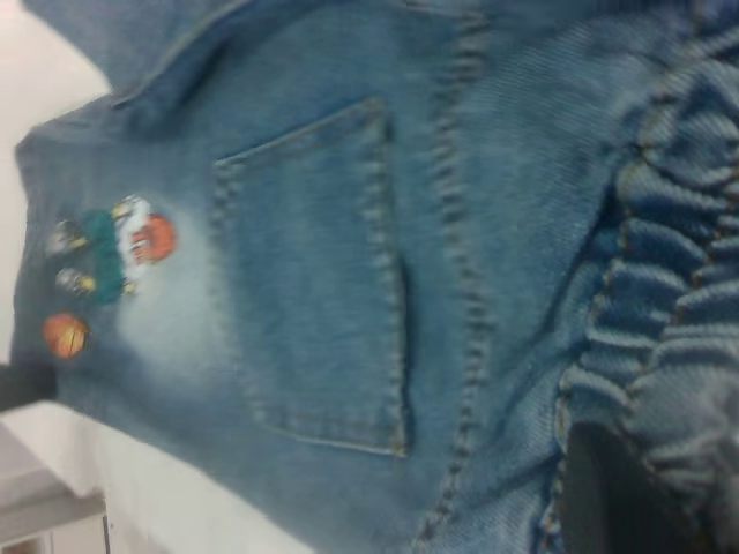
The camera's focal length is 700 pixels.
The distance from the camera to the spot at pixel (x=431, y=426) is 21 centimeters.
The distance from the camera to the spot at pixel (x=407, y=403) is 21 centimeters.
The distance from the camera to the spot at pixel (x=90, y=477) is 51 centimeters.
